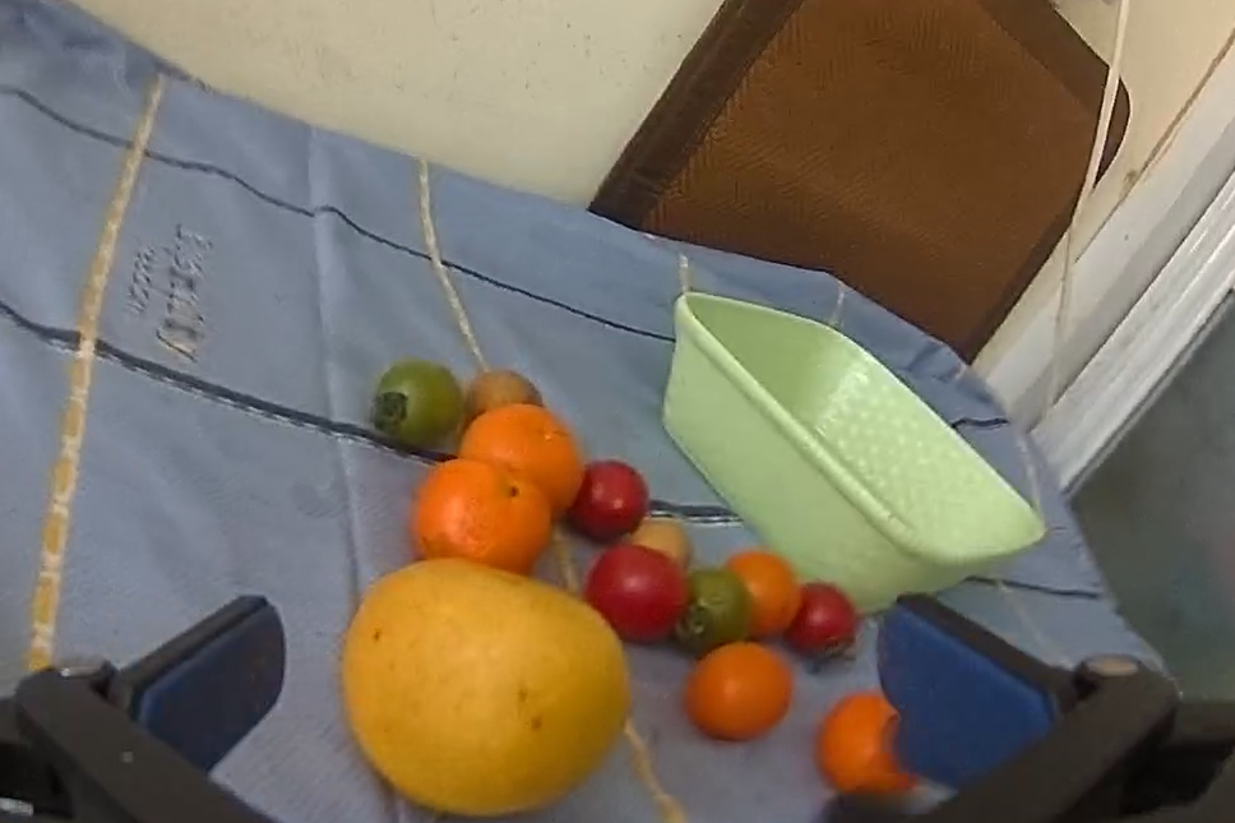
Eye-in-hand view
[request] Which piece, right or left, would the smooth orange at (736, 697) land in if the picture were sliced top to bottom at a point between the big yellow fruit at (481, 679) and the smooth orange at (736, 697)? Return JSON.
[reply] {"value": "right"}
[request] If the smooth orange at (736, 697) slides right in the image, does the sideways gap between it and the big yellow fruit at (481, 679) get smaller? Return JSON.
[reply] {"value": "no"}
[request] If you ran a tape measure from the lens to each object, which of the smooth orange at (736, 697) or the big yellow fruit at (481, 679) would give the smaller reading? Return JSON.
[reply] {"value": "the big yellow fruit"}
